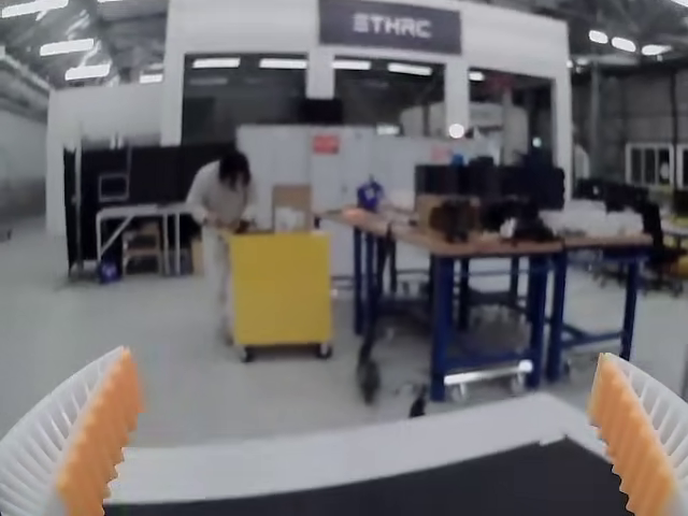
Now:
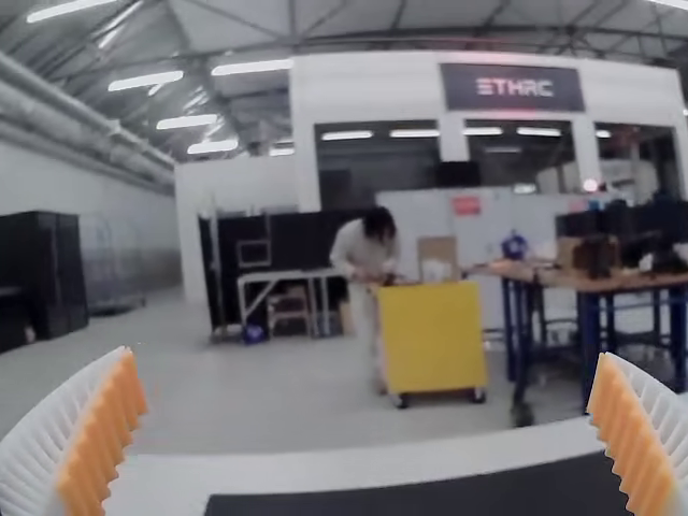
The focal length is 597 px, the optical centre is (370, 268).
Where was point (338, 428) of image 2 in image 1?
[188, 377]
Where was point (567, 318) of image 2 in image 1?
[419, 269]
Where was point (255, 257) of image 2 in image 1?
[114, 191]
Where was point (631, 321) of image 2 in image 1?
[488, 280]
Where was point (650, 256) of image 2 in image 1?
[513, 222]
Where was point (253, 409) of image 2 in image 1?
[107, 354]
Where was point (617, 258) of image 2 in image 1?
[477, 221]
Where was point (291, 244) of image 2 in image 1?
[149, 182]
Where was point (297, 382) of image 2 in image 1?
[149, 325]
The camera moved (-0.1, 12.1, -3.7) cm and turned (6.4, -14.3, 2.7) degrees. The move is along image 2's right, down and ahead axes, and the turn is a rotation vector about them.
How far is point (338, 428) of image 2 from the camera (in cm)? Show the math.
In image 1: (188, 377)
Lens distortion: too large to triangulate
Depth by eye ≈ 398.0 cm
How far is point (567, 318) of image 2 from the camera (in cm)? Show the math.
In image 1: (419, 269)
Lens distortion: too large to triangulate
Depth by eye ≈ 634.5 cm
